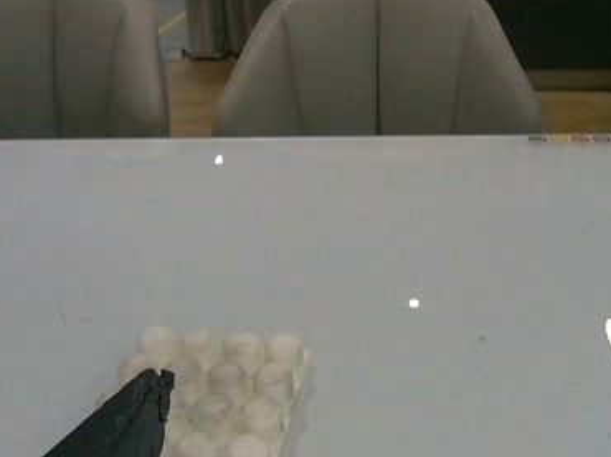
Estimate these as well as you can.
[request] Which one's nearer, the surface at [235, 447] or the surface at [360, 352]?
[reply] the surface at [235, 447]
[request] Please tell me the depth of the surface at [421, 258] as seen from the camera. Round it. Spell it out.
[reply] sixty-two centimetres
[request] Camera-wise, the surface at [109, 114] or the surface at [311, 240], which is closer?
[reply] the surface at [311, 240]
